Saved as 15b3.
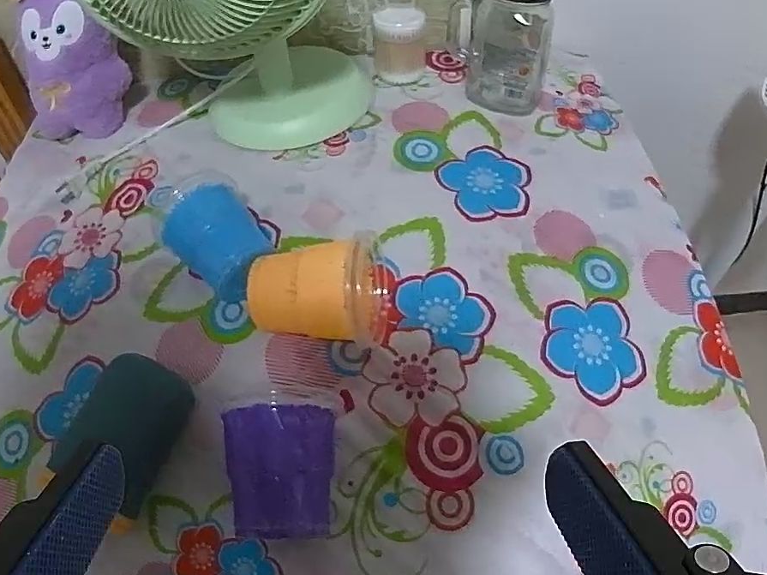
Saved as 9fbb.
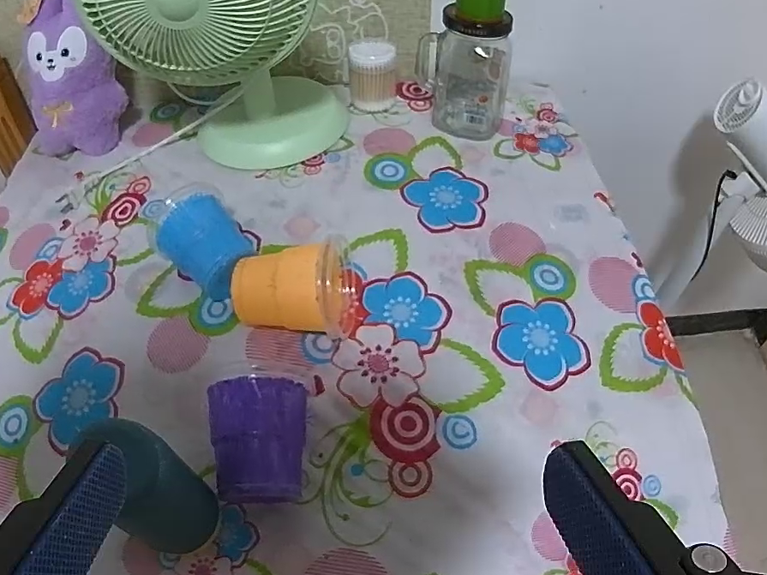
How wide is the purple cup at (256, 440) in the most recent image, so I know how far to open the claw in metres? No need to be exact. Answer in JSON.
{"value_m": 0.06}
